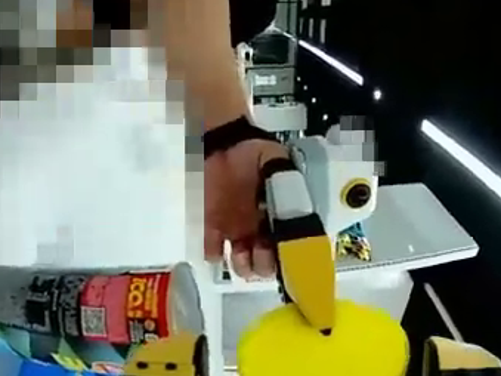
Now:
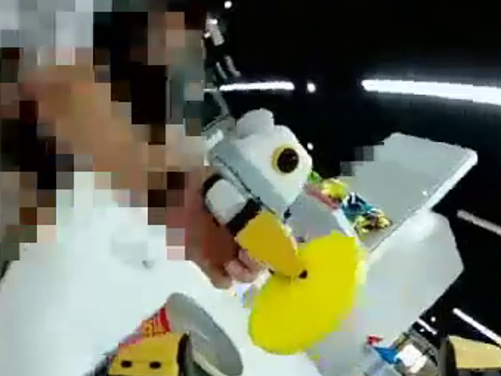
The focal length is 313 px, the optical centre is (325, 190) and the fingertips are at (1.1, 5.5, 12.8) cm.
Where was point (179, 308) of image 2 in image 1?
[179, 281]
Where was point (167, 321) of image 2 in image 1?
[166, 293]
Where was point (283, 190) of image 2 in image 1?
[337, 218]
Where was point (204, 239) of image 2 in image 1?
[226, 209]
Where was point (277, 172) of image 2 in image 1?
[342, 200]
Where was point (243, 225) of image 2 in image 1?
[294, 237]
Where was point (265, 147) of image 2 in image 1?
[347, 168]
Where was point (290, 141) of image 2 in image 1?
[370, 178]
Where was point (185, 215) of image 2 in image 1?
[222, 172]
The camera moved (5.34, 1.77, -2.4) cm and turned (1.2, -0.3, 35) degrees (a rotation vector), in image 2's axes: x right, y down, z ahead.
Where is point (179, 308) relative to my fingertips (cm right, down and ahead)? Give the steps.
Same point in image 1: (179, 281)
Lens distortion: too large to triangulate
Depth ≈ 16.4 cm
Right of the camera ≈ -8.8 cm
Down from the camera ≈ 7.1 cm
Offset = (right, down, depth) - fingertips = (-8.8, 7.1, 16.4) - (1.1, 5.5, 12.8) = (-9.9, 1.6, 3.6) cm
If I closed now, would that point be between the fingertips? no
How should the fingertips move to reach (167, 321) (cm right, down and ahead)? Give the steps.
Same point in image 1: (166, 293)
Lens distortion: too large to triangulate
Depth ≈ 14.6 cm
Right of the camera ≈ -8.7 cm
Down from the camera ≈ 7.2 cm
Offset = (right, down, depth) - fingertips = (-8.7, 7.2, 14.6) - (1.1, 5.5, 12.8) = (-9.8, 1.7, 1.8) cm
If I closed now, would that point be between the fingertips? no
